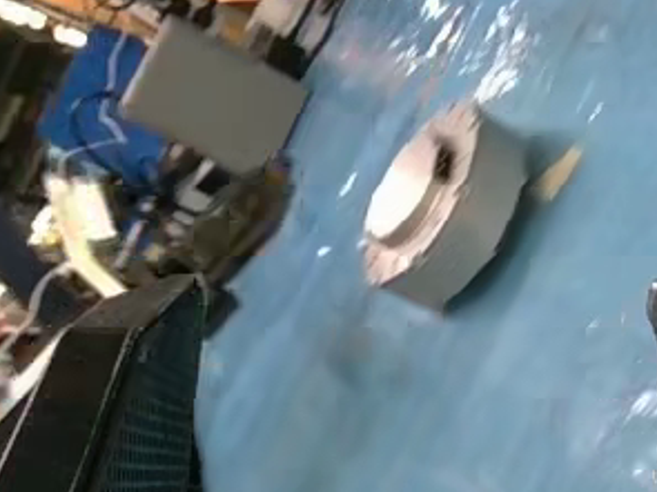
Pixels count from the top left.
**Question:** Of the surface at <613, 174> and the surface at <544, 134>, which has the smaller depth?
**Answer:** the surface at <613, 174>

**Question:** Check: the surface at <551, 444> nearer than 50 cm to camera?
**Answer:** yes

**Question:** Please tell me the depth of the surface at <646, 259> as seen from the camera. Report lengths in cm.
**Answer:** 27.9 cm

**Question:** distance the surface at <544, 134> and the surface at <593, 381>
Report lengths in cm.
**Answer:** 14.3 cm

